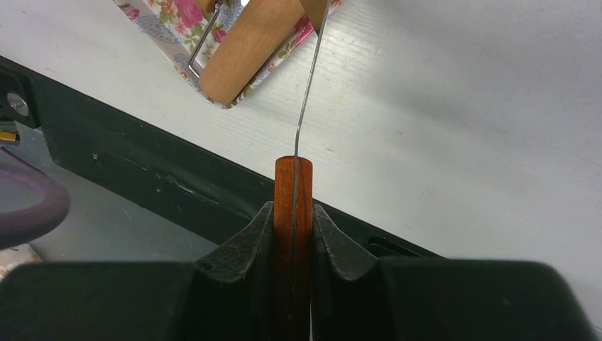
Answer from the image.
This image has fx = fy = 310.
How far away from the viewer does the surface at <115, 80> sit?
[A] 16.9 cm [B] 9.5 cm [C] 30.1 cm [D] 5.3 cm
C
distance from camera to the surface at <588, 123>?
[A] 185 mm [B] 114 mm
A
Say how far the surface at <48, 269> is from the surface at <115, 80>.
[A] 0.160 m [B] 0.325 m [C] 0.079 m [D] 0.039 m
B
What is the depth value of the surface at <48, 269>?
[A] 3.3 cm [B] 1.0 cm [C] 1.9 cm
A
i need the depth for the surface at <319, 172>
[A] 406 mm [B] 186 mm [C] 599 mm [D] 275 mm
D
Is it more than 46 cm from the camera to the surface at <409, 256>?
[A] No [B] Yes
A
